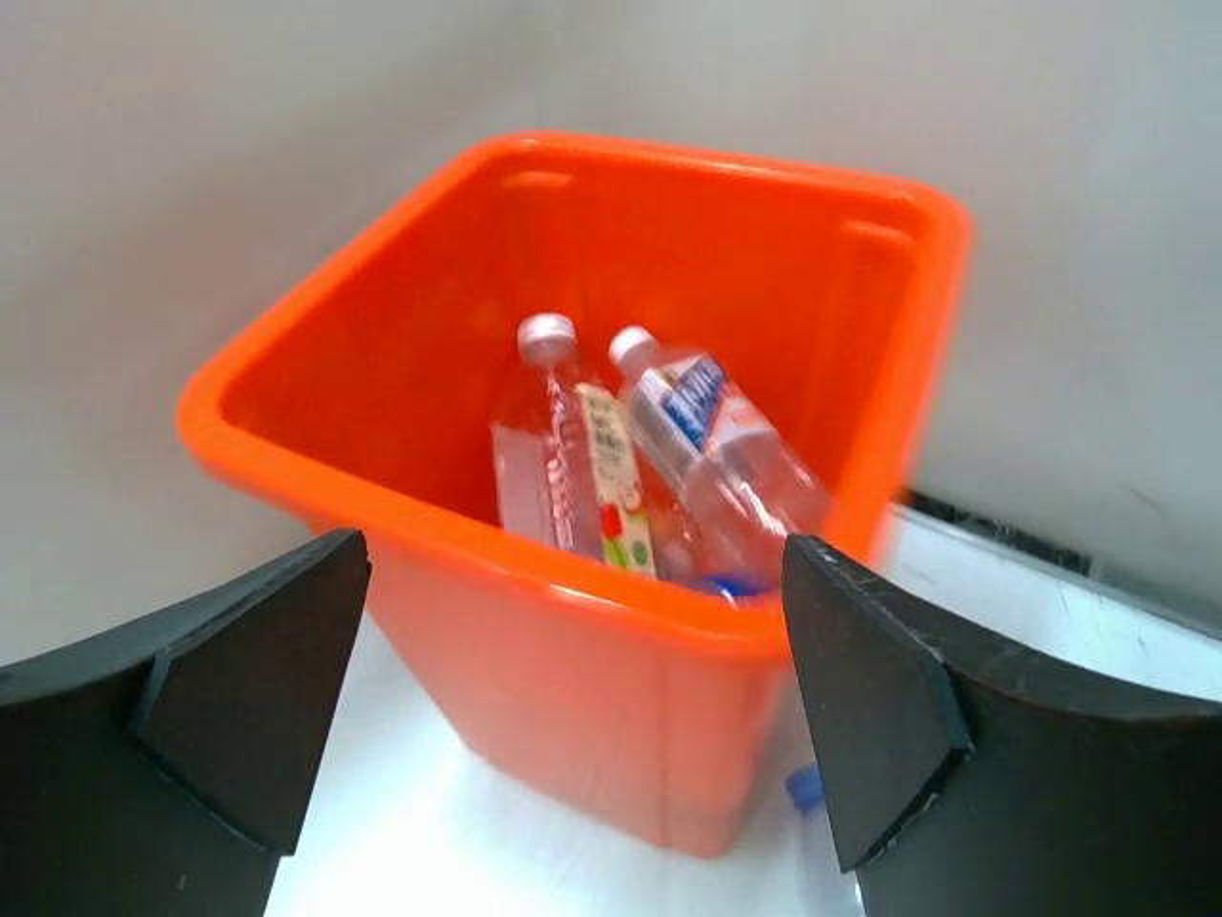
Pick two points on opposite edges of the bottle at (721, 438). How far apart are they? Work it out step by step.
Real size ≈ 7.0 cm
Endpoints: (667, 483), (757, 409)
Apparent size = √((757 − 667)² + (483 − 409)²) = 117 px
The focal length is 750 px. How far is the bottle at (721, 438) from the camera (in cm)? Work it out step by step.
Depth = focal length × real size / apparent size = 750 × 7.0 / 117 = 44.9 cm
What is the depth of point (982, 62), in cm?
48.8
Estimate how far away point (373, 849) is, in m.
0.550
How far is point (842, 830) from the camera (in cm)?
11.2
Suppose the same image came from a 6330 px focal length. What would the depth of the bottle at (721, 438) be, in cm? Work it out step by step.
Depth = focal length × real size / apparent size = 6330 × 7.0 / 117 = 378.7 cm
